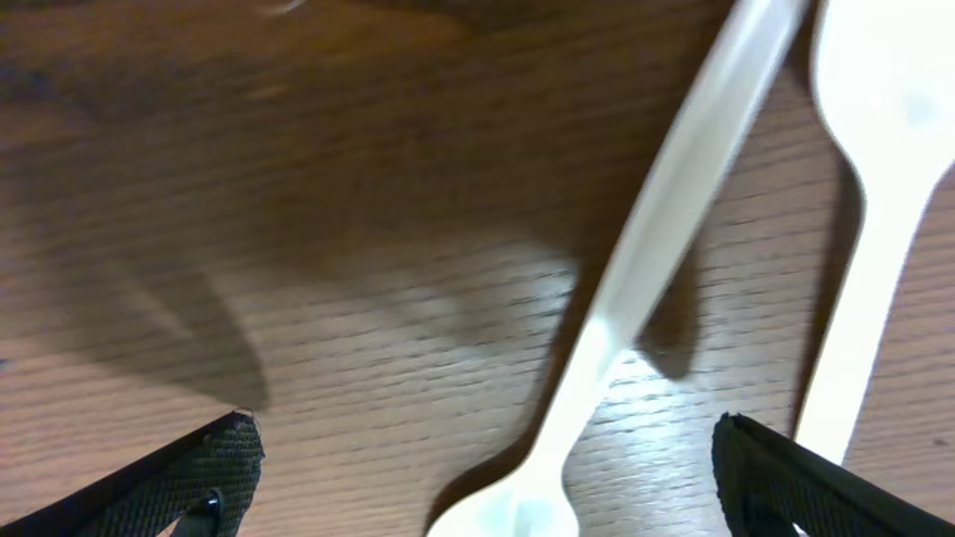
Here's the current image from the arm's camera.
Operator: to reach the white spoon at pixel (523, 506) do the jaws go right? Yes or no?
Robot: yes
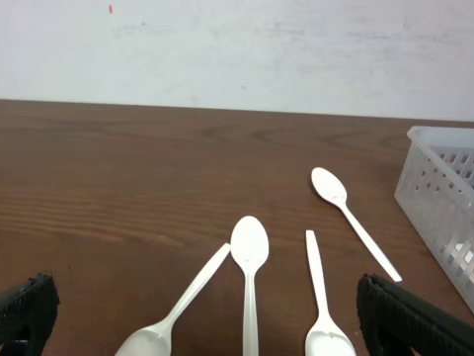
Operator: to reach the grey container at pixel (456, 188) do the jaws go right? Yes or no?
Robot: yes
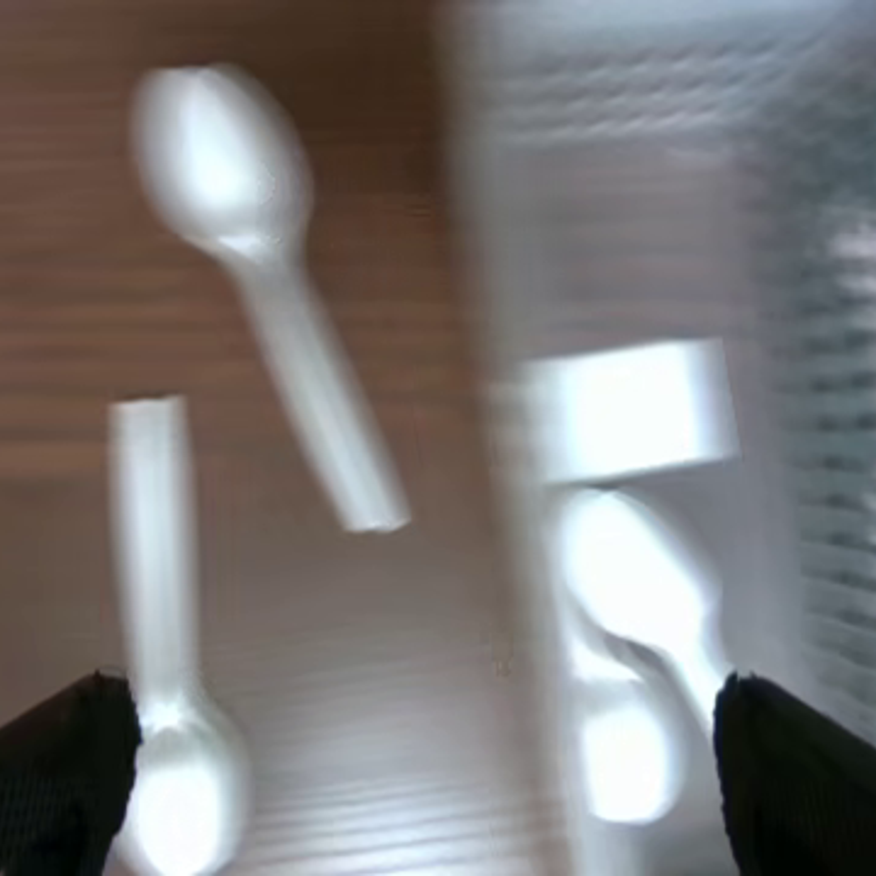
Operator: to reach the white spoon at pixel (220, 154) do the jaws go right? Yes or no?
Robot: no
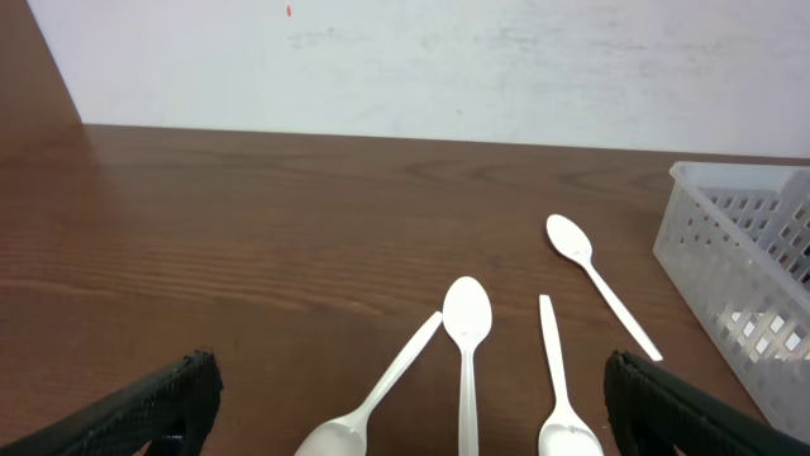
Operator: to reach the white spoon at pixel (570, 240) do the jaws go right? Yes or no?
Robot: yes
